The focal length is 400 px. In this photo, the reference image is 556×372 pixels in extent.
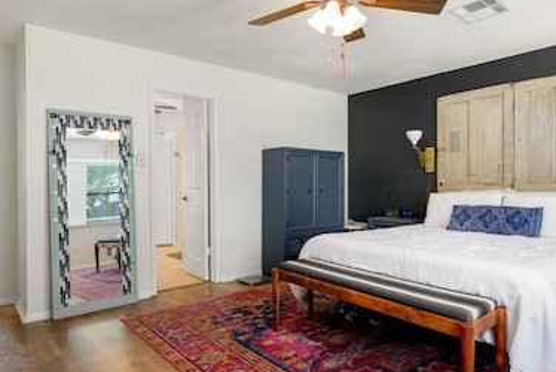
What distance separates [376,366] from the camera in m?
2.48

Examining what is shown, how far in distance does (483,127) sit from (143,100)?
3.64 metres

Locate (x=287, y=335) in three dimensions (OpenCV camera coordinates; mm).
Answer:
(93, 1124, 3081)

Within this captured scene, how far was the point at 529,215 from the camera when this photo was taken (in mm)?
3134

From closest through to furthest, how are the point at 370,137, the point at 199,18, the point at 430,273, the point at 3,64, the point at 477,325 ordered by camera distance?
1. the point at 477,325
2. the point at 430,273
3. the point at 199,18
4. the point at 3,64
5. the point at 370,137

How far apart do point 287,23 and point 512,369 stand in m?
2.99

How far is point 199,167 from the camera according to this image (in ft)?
16.7

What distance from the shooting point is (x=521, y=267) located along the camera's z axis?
6.68 ft

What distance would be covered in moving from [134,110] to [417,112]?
329cm

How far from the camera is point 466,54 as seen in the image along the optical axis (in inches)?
156

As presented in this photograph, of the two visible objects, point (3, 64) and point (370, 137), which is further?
point (370, 137)

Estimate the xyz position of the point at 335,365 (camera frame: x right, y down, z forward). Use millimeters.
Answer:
(376, 1136, 2546)

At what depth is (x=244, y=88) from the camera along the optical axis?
505cm

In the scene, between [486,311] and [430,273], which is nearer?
[486,311]

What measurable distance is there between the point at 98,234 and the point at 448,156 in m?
3.81

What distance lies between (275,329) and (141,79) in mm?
2826

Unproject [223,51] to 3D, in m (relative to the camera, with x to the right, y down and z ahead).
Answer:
(-0.53, -1.39, 4.31)

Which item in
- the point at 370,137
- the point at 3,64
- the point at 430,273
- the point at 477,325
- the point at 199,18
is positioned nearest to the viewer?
the point at 477,325

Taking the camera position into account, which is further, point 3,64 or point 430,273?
point 3,64

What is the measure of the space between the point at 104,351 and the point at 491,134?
406 centimetres

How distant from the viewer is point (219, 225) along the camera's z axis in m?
4.89

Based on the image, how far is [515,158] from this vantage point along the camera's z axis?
391 centimetres

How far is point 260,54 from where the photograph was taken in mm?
4330
